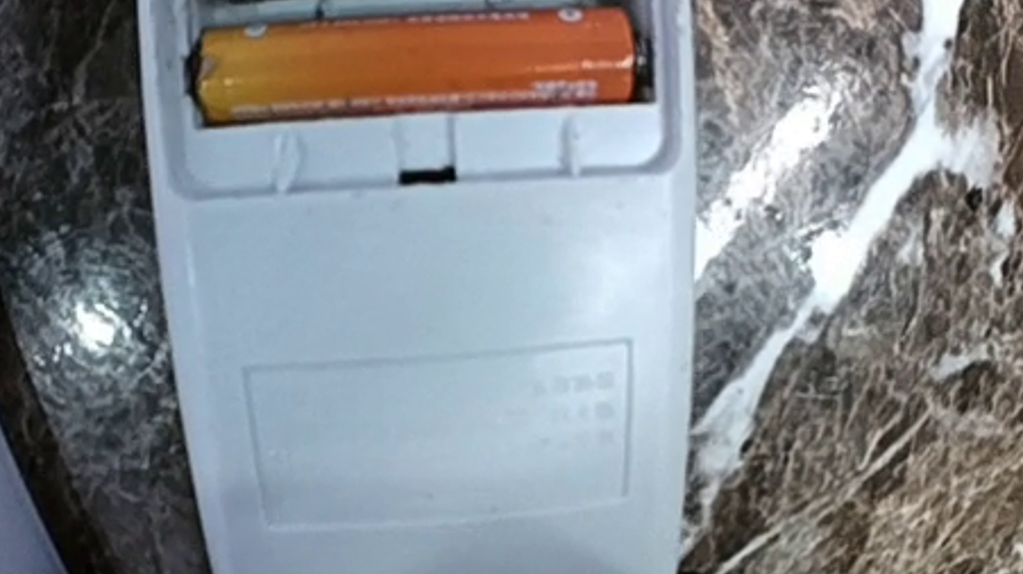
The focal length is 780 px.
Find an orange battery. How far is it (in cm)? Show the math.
Location: (531, 55)
Edges: (195, 76), (637, 52)
Apparent span = sqrt((637 - 195)^2 + (76 - 52)^2) = 443 px
Actual span ≈ 4.2 cm
Distance = focal length * actual span / apparent span = 780 * 4.2 / 443 = 7.4 cm
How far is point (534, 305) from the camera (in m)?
0.074
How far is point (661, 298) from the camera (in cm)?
7.4
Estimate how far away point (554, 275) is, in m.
0.074
